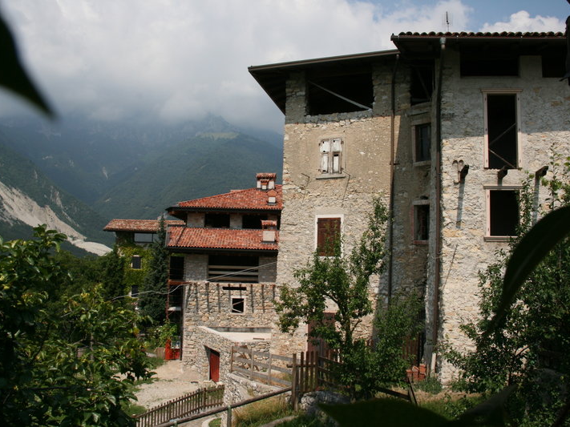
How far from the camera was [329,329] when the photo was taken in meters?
11.4

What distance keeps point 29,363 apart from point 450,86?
36.4 feet

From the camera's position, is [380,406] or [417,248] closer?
[380,406]

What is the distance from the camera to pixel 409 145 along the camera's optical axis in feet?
50.4

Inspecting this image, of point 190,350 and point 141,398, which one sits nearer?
point 141,398

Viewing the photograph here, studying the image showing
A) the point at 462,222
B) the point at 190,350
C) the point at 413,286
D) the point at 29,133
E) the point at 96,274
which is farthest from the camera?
the point at 96,274

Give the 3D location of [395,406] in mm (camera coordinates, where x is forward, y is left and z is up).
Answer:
(501, -107, -187)

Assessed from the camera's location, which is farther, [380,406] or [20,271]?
[20,271]

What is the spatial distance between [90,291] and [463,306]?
843 centimetres

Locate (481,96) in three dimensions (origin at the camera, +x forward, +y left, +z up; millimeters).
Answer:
(12699, -4808, 2865)

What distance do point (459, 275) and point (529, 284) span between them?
4.98 m

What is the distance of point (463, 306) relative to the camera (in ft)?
40.0

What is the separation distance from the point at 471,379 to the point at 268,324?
16.3 m

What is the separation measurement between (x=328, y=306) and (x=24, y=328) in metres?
12.2

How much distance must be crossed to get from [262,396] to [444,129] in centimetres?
828

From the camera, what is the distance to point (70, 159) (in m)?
1.50

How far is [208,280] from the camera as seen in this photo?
24.5 m

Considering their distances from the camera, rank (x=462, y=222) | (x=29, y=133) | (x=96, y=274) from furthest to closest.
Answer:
(x=96, y=274) > (x=462, y=222) > (x=29, y=133)

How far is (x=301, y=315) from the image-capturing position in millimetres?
11992

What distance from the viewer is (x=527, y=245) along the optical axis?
451 millimetres

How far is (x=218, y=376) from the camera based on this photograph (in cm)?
2166

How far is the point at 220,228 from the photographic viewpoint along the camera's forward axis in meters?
26.0

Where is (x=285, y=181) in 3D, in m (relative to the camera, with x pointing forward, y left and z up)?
(16.94, -0.03, 1.05)
